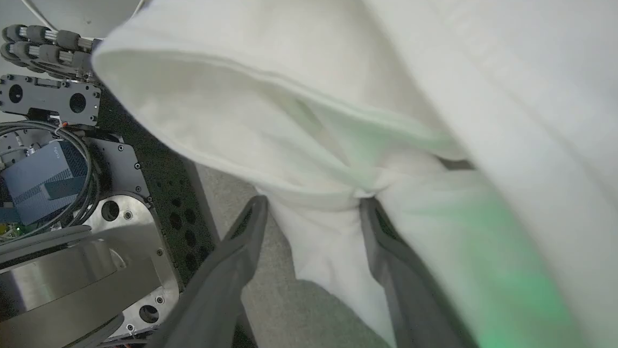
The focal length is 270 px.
### Compute the depth of the spot at pixel [29, 173] in camera coordinates. Use cm. No need to be exact.
Its depth is about 24cm.

### Is it the spot at pixel [70, 287] or the spot at pixel [32, 184] that's closer to the camera?
The spot at pixel [70, 287] is closer.

### Estimate depth: the spot at pixel [32, 83]. Use cm. No need to be exact.
Around 24cm.

### Say the depth of the spot at pixel [116, 117]. Use cm. No need to be exact.
It's about 25cm away.

### Please report the distance between the lens and the spot at pixel [155, 282]. Use cm. No need to be exact.
24cm from the camera.

